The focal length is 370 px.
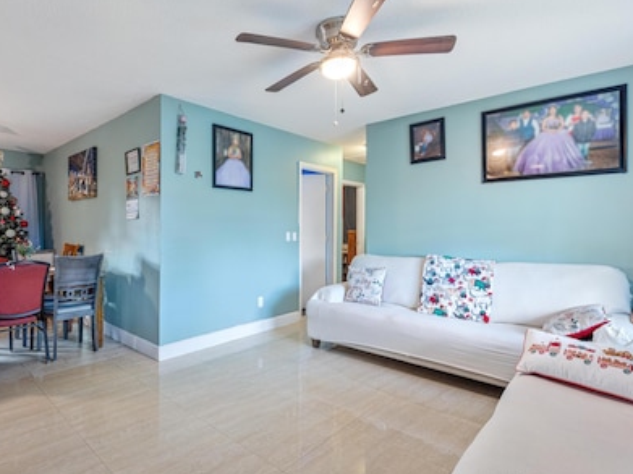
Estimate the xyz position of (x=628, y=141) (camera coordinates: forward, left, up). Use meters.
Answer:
(3.13, -2.31, 0.73)

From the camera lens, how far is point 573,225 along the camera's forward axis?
3343 mm

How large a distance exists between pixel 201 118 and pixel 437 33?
7.15 feet

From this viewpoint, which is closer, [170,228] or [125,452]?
[125,452]

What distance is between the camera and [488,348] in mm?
2793

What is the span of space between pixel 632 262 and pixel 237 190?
3.39 m

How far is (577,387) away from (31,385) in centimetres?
341

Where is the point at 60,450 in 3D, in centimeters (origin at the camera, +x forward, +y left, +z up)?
(181, 139, -115)

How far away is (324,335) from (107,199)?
2800 millimetres

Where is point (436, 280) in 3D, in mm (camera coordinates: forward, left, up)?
(3467, -1023, -386)

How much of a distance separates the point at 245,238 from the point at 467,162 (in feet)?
7.71

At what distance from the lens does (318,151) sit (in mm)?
5001

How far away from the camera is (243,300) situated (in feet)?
13.0

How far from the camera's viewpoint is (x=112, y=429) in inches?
80.5

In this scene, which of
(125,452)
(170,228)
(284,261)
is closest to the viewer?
(125,452)

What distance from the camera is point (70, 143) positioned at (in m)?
4.53

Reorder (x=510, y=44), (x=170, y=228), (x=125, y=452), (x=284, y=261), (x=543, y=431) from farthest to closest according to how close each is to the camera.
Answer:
(x=284, y=261) → (x=170, y=228) → (x=510, y=44) → (x=125, y=452) → (x=543, y=431)

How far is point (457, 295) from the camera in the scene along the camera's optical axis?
3.34 m

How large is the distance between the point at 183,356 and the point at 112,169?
2192 mm

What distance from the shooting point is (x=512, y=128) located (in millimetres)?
3513

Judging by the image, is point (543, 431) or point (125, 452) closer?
point (543, 431)

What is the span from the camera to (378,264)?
3.92 metres

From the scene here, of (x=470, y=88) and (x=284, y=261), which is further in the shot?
(x=284, y=261)
